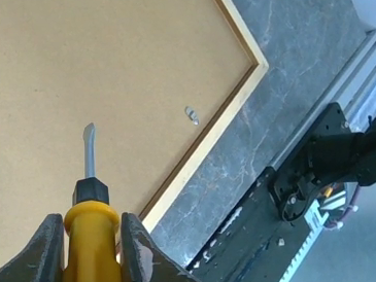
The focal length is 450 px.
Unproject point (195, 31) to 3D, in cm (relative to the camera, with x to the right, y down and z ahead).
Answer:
(0.6, -12.1, 51.1)

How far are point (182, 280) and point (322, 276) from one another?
0.594 m

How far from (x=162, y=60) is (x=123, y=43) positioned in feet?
0.169

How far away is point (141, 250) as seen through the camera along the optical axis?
4.08 inches

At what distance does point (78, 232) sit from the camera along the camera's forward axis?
11.7cm

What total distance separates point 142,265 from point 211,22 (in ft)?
1.524

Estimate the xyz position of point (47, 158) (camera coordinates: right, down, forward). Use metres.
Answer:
(-0.116, 0.015, 0.357)

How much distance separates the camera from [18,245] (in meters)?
0.330

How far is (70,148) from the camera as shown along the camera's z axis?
14.73 inches

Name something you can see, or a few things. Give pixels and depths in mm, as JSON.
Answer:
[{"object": "yellow-handled screwdriver", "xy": [92, 269], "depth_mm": 92}]

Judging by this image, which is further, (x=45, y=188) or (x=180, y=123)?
(x=180, y=123)

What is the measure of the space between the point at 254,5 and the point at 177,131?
21.7 centimetres

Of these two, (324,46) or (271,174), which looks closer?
(271,174)

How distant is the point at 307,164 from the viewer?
615 mm

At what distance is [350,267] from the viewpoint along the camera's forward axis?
27.03 inches

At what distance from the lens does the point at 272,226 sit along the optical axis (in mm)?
569

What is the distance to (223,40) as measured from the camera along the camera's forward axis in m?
0.540

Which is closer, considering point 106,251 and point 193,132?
point 106,251
